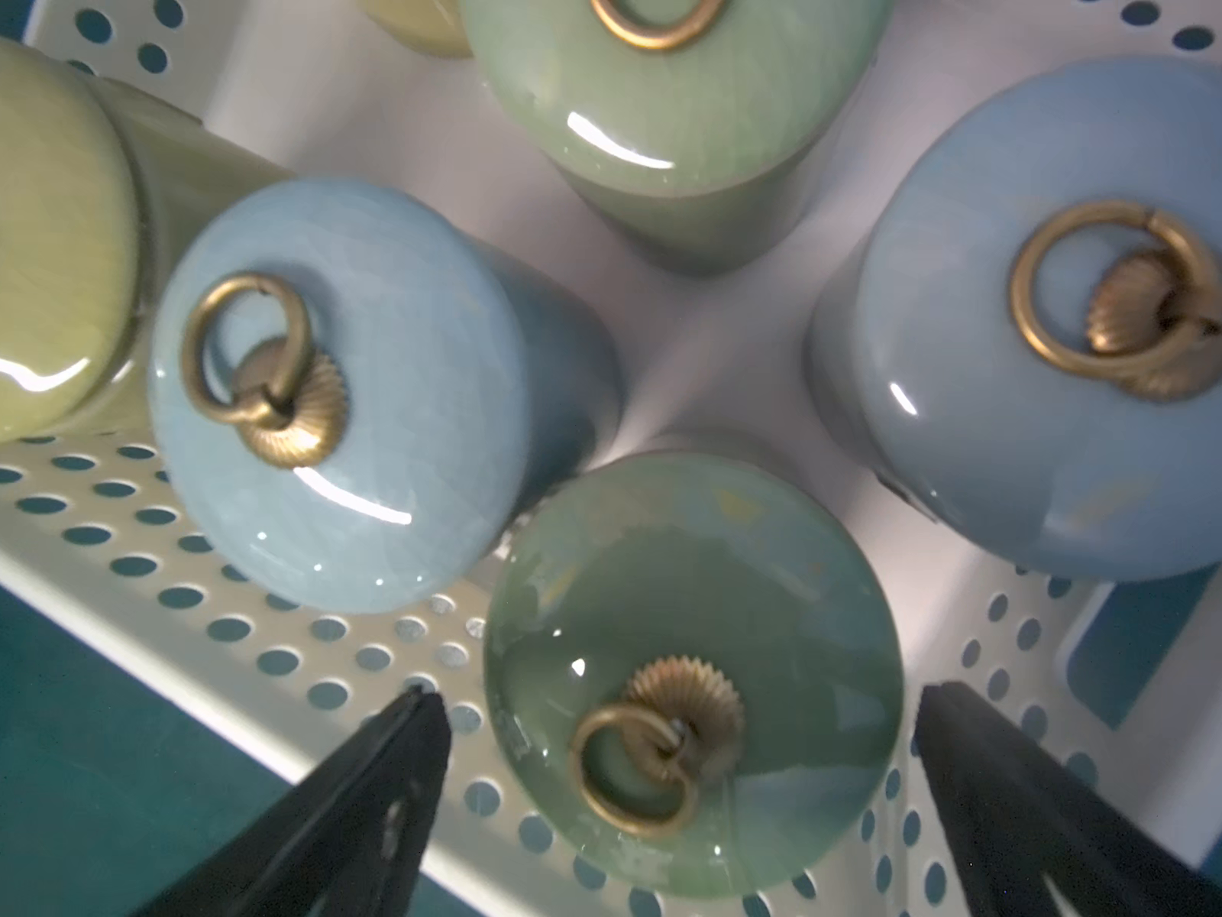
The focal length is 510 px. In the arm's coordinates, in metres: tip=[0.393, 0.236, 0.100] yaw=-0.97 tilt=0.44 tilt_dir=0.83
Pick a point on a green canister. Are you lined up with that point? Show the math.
Green canister: pixel (695, 636)
Going straight down, the gripper lands at: (700, 735)
Gap right in the picture ≈ 0.000 m
Gap up in the picture ≈ 0.021 m
Picture right, in the arm's axes = (cos(yaw), sin(yaw)) = (cos(-0.97), sin(-0.97)) = (0.565, -0.825)
Picture up, in the arm's axes = (-sin(yaw), cos(yaw)) = (0.825, 0.565)
Move = gap right × picture right + gap up × picture up = 0.000 × (0.565, -0.825) + 0.021 × (0.825, 0.565) = (0.017, 0.012) m
Goal = tip + move = (0.393, 0.236) + (0.017, 0.012) = (0.410, 0.248) m
Length of the move = √(0.017² + 0.012²) = 0.021 m
Lined up (within 0.02 m)? 0.021 ≥ 0.02, so no
